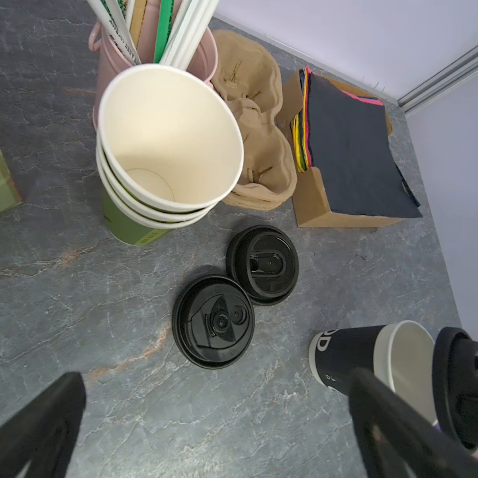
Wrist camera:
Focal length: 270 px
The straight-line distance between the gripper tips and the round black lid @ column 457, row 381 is 224 mm.
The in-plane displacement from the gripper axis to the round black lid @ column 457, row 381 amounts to 189 mm right and 96 mm down.
